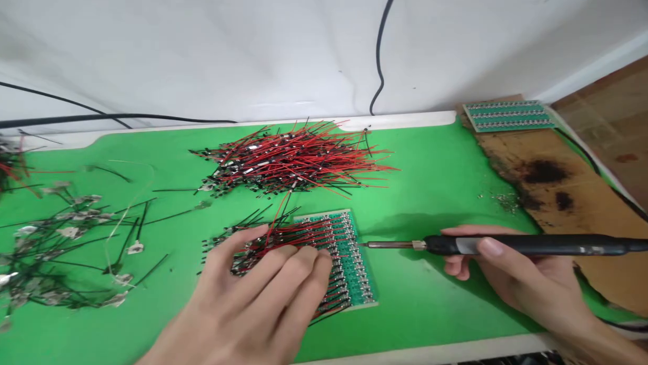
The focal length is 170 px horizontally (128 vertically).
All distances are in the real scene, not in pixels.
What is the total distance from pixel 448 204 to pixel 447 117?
0.189 meters

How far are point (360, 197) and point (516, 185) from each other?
214 mm

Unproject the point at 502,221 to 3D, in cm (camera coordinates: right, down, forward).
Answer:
(22.6, 6.5, 21.2)

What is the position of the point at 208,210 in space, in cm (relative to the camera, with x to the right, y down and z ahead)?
(-14.4, 4.7, 21.2)

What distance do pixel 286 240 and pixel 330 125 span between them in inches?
8.75

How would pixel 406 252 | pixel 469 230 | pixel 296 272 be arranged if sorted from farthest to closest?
pixel 406 252, pixel 469 230, pixel 296 272

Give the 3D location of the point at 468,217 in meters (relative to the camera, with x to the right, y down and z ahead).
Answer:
(0.184, 0.060, 0.213)

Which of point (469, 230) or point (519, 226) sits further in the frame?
point (519, 226)

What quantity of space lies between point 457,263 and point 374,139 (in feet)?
0.706

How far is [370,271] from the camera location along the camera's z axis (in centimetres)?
19.1

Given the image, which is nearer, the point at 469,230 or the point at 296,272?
the point at 296,272

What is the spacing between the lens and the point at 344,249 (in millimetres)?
189

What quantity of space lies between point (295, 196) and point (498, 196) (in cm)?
27.2

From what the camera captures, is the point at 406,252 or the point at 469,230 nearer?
the point at 469,230

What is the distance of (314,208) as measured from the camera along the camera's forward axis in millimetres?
215

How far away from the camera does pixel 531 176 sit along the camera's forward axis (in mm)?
228

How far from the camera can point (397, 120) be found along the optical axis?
0.264 meters

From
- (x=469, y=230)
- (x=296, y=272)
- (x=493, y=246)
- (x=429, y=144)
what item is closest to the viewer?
(x=296, y=272)

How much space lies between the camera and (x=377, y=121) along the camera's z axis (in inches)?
10.40

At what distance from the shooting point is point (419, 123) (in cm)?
26.3

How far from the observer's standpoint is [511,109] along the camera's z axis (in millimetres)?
256

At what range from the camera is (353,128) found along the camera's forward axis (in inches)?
10.28

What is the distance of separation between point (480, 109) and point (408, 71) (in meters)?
0.142
